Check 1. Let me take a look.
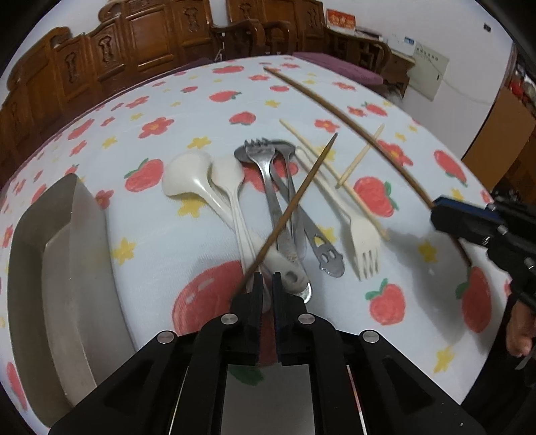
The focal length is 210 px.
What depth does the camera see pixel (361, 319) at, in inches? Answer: Looking through the camera, pixel (361, 319) is about 4.8 in away.
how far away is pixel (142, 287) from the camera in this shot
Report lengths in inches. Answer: Pixel (142, 287) has a depth from the camera of 5.1 in.
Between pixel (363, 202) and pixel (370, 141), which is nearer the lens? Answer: Of the two, pixel (370, 141) and pixel (363, 202), the one nearest the camera is pixel (370, 141).
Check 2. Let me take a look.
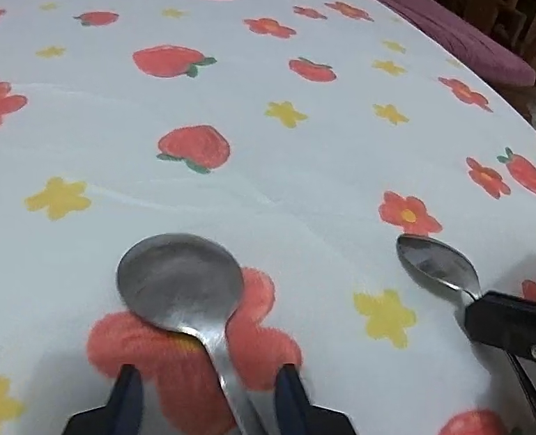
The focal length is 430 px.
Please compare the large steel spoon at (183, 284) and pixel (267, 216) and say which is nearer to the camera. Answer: In the comparison between the large steel spoon at (183, 284) and pixel (267, 216), the closer to the camera is the large steel spoon at (183, 284).
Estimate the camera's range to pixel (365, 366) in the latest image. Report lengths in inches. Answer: Relative to the camera, pixel (365, 366) in the latest image sits at a depth of 5.7 in.
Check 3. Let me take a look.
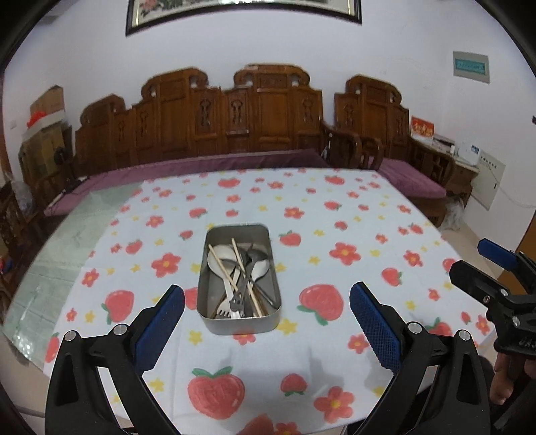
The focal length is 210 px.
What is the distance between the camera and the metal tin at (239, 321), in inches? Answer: The metal tin at (239, 321) has a depth from the camera of 10.1 in.
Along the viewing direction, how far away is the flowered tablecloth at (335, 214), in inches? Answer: Relative to the camera, the flowered tablecloth at (335, 214) sits at a depth of 21.2 in.
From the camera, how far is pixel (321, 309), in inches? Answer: The image puts pixel (321, 309) at a depth of 12.5 in.
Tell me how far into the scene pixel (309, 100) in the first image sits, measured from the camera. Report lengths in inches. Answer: Looking through the camera, pixel (309, 100) in the first image is about 11.2 in away.
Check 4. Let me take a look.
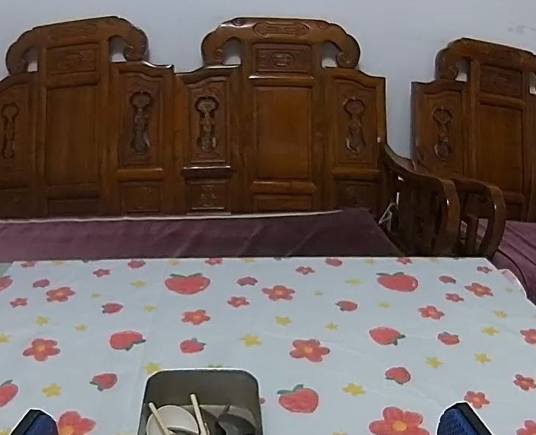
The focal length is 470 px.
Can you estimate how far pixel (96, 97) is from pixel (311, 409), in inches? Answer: Straight-line distance, pixel (311, 409) to pixel (96, 97): 51.6 in.
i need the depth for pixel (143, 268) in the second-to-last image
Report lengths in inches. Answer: The camera is separated from pixel (143, 268) in the second-to-last image by 14.9 in.
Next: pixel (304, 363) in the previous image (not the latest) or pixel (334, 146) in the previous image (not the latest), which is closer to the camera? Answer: Of pixel (304, 363) in the previous image (not the latest) and pixel (334, 146) in the previous image (not the latest), nearest the camera position is pixel (304, 363) in the previous image (not the latest).
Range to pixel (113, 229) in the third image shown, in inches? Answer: Measured from the camera, pixel (113, 229) in the third image shown is 19.1 in away.
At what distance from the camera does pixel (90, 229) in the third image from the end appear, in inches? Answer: By my estimate, pixel (90, 229) in the third image from the end is 6.2 in from the camera.
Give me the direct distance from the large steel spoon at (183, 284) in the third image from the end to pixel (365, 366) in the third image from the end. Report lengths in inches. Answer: From the large steel spoon at (183, 284) in the third image from the end to pixel (365, 366) in the third image from the end it is 2.8 in.
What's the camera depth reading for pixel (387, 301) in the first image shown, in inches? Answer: From the lens, pixel (387, 301) in the first image shown is about 5.1 in away.
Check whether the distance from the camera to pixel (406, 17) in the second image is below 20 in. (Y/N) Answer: N.
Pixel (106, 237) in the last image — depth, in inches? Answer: The z-distance from the camera to pixel (106, 237) in the last image is 51.3 in.
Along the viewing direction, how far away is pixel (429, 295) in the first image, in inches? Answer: Along the camera's viewing axis, pixel (429, 295) in the first image is 5.1 in out.
